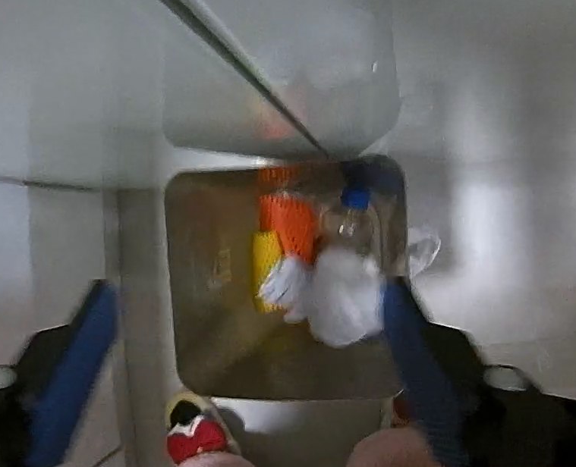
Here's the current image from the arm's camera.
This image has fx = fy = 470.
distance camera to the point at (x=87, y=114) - 7.7 inches
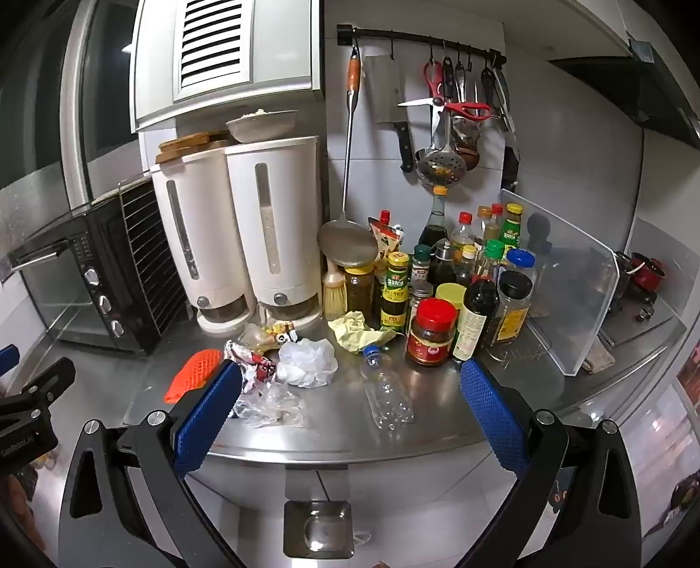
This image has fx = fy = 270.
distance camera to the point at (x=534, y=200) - 26.2 inches
